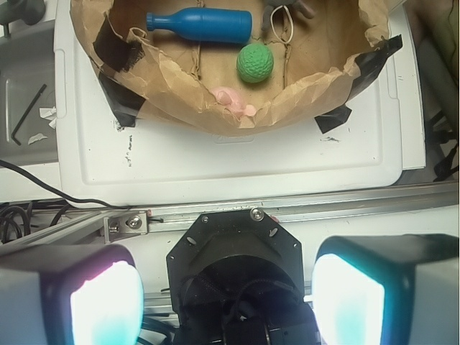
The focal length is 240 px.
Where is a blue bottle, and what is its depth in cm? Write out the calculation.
Pixel: (205, 24)
Edge pixels: (147, 20), (251, 28)
Apparent size = √((251 - 147)² + (28 - 20)²) = 104 px
Physical size ≈ 12.0 cm
Distance = focal length × physical size / apparent size = 240 × 12.0 / 104 = 27.7 cm
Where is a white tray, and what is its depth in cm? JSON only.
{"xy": [216, 159], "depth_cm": 28.4}
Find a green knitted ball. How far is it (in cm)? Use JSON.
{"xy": [255, 62], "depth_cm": 26.2}
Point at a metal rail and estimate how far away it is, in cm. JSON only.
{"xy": [287, 208], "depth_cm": 27.9}
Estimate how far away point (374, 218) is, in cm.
27.6
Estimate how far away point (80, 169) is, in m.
0.29
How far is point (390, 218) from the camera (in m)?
0.28
